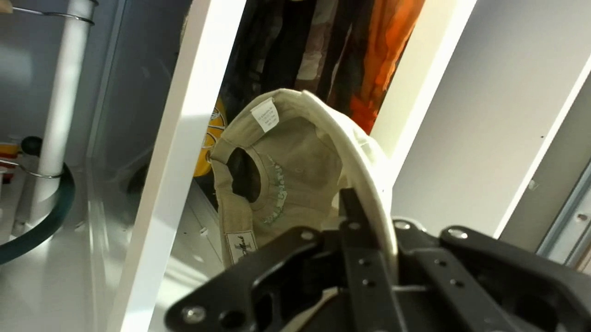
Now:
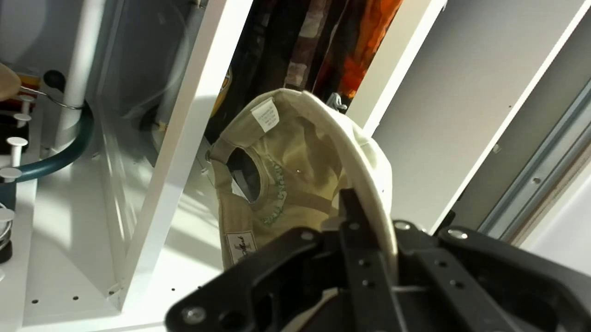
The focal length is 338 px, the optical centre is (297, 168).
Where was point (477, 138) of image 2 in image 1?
[508, 174]
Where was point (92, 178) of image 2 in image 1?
[72, 254]
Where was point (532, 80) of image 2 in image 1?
[563, 107]
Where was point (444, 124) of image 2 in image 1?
[466, 161]
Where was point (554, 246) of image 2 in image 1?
out of view
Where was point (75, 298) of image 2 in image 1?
out of view
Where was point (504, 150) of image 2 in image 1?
[541, 187]
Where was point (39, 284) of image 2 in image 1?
out of view
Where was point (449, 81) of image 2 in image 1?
[465, 114]
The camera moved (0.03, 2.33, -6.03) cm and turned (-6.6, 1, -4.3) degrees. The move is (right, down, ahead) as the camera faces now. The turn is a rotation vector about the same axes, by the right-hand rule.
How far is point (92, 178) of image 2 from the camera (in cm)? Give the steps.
In image 1: (72, 254)
Lens distortion: small
With the camera's turn undone = (72, 254) rotated by (6.6, -1, 4.3) degrees = (64, 197)
Shift in x = 64 − 92 = -28 px
Pixels from centre = 64 − 297 = -233 px
Depth = (focal length × move right − pixels from centre × move ahead) / shift = (338 × 0.03 − (-233) × (-6.03)) / (-28) = (10.14 − 1404.99) / (-28) = -1394.85 / (-28) = 49.8 cm
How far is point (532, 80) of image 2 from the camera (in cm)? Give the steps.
In image 1: (563, 107)
Lens distortion: small
With the camera's turn undone = (563, 107) rotated by (6.6, -1, 4.3) degrees = (565, 87)
Shift in x = 565 − 532 = 33 px
Pixels from centre = 565 − 297 = 268 px
Depth = (focal length × move right − pixels from centre × move ahead) / shift = (338 × 0.03 − 268 × (-6.03)) / 33 = (10.14 − (-1616.04)) / 33 = 1626.18 / 33 = 49.3 cm
